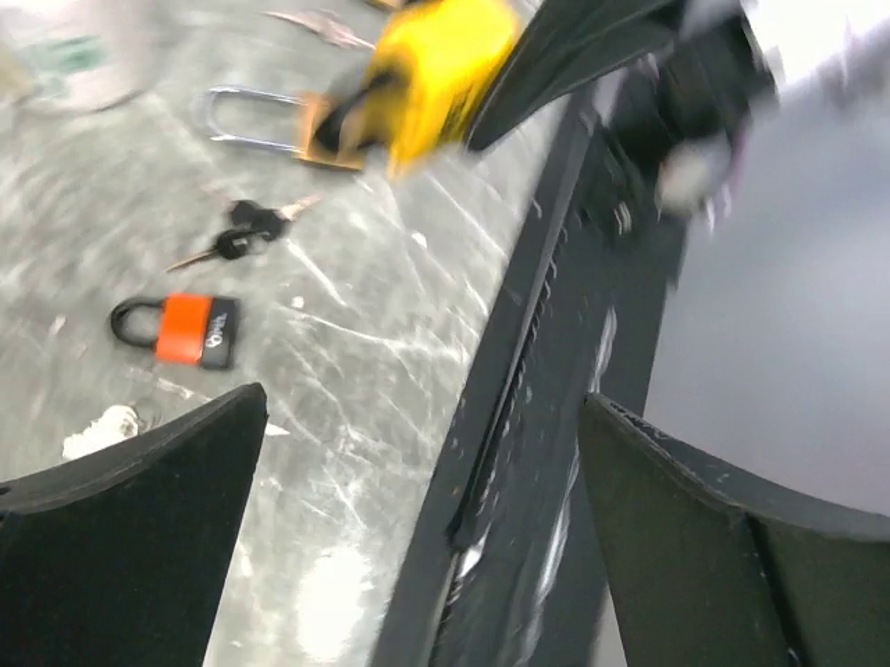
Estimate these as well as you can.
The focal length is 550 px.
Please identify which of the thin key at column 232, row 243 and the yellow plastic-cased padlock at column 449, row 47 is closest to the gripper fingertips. The yellow plastic-cased padlock.
